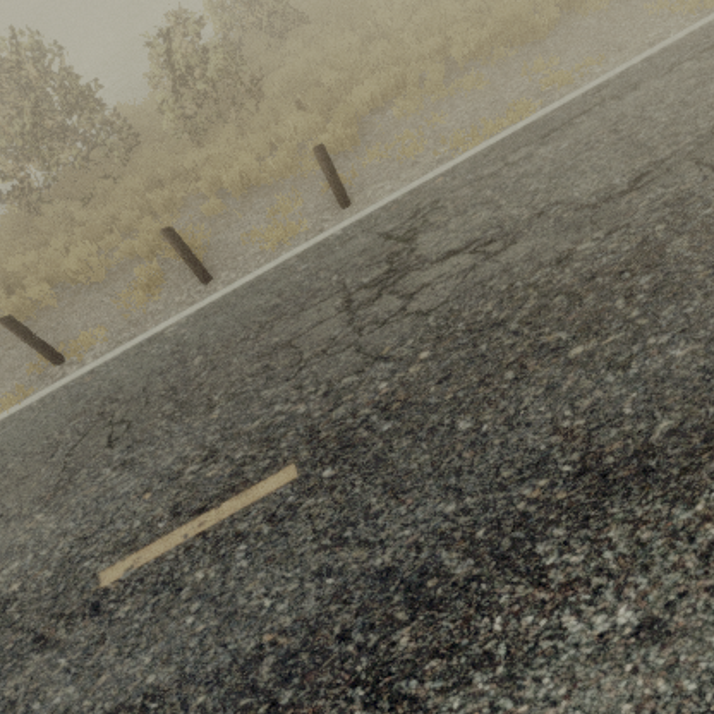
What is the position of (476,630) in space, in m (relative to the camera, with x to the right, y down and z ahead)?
(0.91, 2.08, 3.95)

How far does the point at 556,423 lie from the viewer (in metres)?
4.72

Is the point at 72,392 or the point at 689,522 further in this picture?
the point at 72,392

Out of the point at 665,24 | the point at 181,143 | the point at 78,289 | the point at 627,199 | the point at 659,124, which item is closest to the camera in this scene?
the point at 627,199

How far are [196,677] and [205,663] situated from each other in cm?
12

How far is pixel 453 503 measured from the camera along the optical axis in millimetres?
4629

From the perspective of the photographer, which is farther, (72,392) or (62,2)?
(62,2)

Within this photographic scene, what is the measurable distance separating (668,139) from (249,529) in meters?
6.54

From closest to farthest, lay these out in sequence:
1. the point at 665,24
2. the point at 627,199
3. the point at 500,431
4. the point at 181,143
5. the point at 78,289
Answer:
the point at 500,431
the point at 627,199
the point at 665,24
the point at 78,289
the point at 181,143

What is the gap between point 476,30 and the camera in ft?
32.6

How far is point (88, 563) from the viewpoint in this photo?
5783mm

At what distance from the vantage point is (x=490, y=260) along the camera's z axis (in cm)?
637

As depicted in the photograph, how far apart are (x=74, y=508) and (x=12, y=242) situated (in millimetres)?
7623

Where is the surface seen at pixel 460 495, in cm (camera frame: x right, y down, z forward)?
(92, 122, 465)

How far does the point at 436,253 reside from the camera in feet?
22.4

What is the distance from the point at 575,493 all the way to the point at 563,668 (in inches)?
51.9

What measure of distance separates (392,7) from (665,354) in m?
11.5

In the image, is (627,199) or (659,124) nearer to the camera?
(627,199)

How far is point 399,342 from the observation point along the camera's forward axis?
20.0 ft

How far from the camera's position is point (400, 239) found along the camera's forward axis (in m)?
7.32

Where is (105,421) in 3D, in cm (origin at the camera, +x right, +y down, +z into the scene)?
(-314, 85, 724)

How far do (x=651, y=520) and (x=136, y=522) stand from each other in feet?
16.3

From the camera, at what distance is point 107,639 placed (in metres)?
5.13
